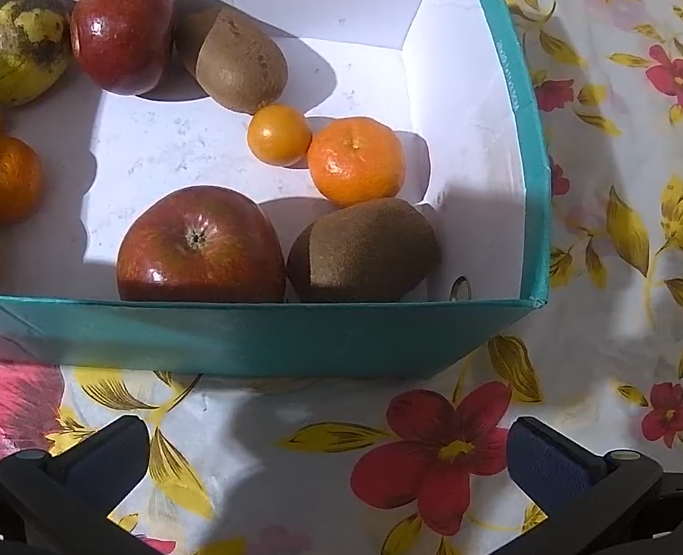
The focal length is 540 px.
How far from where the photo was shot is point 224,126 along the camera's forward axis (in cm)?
27.5

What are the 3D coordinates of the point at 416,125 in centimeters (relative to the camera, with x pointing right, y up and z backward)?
(4.2, 8.4, -29.4)

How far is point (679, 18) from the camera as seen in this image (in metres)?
0.397

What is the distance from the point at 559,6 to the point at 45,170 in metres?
0.366

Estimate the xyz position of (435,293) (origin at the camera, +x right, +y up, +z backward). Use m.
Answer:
(0.042, -0.007, -0.244)

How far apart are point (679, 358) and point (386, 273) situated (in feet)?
0.629

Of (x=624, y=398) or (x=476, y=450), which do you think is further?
(x=624, y=398)

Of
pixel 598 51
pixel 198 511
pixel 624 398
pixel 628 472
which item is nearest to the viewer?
pixel 628 472

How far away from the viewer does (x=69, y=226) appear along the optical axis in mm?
243

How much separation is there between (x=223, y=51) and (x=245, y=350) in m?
0.155

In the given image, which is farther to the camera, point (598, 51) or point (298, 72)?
point (598, 51)

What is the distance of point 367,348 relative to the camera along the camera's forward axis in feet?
0.606

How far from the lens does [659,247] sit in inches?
11.70

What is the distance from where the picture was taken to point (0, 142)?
22.0 centimetres

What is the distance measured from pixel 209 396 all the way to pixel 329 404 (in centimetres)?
5.2

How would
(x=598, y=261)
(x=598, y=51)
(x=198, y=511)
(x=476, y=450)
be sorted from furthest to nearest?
(x=598, y=51), (x=598, y=261), (x=476, y=450), (x=198, y=511)

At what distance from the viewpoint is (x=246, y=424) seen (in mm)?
228

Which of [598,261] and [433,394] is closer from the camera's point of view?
[433,394]

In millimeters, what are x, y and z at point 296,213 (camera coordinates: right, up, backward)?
(-22, 31, -264)

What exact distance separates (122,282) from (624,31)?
0.404m

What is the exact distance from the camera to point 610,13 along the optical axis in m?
0.370

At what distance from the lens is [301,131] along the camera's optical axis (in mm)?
253

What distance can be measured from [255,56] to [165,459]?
19.2 centimetres
